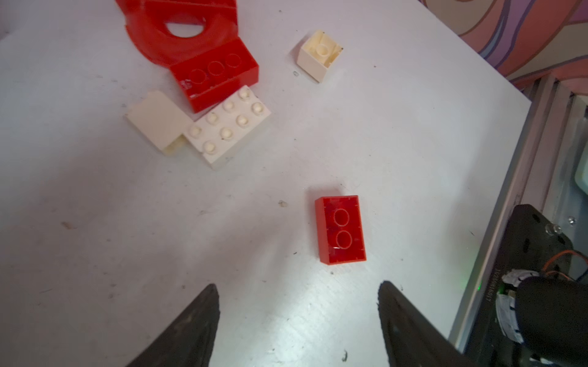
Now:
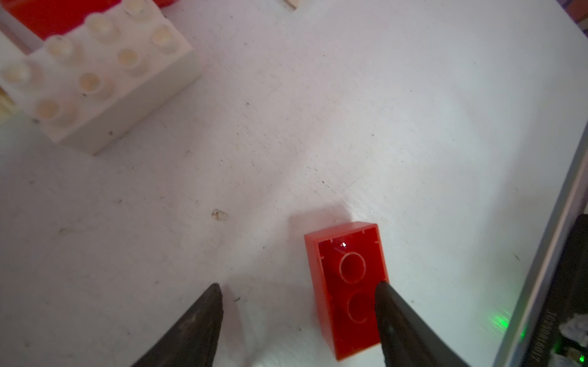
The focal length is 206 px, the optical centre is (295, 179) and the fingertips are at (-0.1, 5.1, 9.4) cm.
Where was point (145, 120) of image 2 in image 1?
[240, 150]
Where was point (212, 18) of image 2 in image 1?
[273, 92]
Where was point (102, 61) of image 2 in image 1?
[229, 122]
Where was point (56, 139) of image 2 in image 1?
[211, 162]
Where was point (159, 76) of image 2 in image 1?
[256, 127]
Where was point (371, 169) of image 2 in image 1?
[368, 175]
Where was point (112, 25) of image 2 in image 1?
[232, 104]
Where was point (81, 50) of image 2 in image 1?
[219, 117]
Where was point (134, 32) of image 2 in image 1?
[243, 106]
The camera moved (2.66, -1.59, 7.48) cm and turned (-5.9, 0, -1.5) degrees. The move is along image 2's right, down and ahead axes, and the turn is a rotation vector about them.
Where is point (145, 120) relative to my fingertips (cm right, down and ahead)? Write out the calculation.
In image 1: (240, 150)
Lens distortion: small
Corrected for the turn = (240, 150) rotated by (5.9, 0, 1.5) degrees = (240, 126)
Shift in x = 240 - 145 = 95 px
Pixels from centre = 240 - 295 = -55 px
Depth = (focal length * move right - pixels from centre * move ahead) / shift = (206 * 2.66 - (-55) * 7.48) / 95 = (547.96 - (-411.4)) / 95 = 959.36 / 95 = 10.1 cm
Right of the camera ≈ -7.4 cm
Down from the camera ≈ -2.7 cm
Offset = (right, down, depth) - fingertips = (-7.4, -2.7, 10.1) - (-0.1, 5.1, 9.4) = (-7.3, -7.8, 0.7) cm
If I closed now, would that point be between the fingertips? no
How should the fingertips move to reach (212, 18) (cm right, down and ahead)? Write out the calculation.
In image 1: (273, 92)
Lens distortion: small
Corrected for the turn = (273, 92) rotated by (5.9, 0, 1.5) degrees = (275, 65)
Shift in x = 275 - 212 = 63 px
Pixels from centre = 275 - 295 = -20 px
Depth = (focal length * move right - pixels from centre * move ahead) / shift = (206 * 2.66 - (-20) * 7.48) / 63 = (547.96 - (-149.6)) / 63 = 697.56 / 63 = 11.1 cm
Right of the camera ≈ -4.5 cm
Down from the camera ≈ -8.1 cm
Offset = (right, down, depth) - fingertips = (-4.5, -8.1, 11.1) - (-0.1, 5.1, 9.4) = (-4.4, -13.2, 1.7) cm
If I closed now, would that point be between the fingertips? no
